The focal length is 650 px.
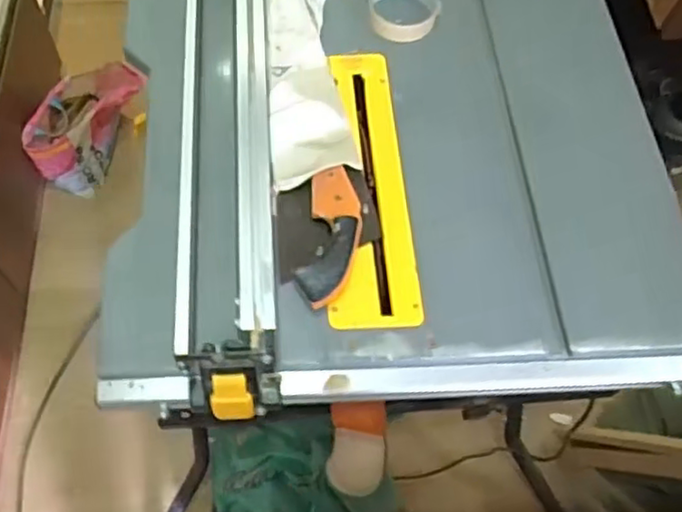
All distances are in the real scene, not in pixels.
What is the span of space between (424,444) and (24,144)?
45.00 inches

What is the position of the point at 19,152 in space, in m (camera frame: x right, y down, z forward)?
(-0.743, -0.240, 1.452)

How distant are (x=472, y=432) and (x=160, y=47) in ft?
3.443

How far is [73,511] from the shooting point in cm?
129.7

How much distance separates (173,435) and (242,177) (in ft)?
3.008

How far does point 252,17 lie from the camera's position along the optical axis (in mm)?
700

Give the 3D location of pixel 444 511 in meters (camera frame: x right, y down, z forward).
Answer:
(0.204, 0.509, 1.308)

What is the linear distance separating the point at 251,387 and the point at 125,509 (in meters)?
0.927

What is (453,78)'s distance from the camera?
78.5 cm

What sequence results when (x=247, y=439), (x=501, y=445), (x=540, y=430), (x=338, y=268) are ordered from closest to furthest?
1. (x=338, y=268)
2. (x=247, y=439)
3. (x=501, y=445)
4. (x=540, y=430)

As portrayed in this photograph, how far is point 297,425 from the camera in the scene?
119.1 cm

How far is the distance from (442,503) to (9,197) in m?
1.145

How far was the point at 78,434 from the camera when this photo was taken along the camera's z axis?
134.2cm

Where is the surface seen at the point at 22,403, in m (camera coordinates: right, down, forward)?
(-0.707, 0.327, 1.375)

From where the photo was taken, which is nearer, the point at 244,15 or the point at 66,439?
the point at 244,15

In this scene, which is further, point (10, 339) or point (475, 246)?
point (10, 339)

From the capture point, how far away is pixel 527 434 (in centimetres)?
151.5

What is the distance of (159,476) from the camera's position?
4.395 ft

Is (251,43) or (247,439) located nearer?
(251,43)

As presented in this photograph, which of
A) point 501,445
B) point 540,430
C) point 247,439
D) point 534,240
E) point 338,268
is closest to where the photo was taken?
point 338,268

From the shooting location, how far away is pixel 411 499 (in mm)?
1333

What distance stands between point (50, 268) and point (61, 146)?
0.971ft

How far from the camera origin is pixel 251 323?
0.547 metres
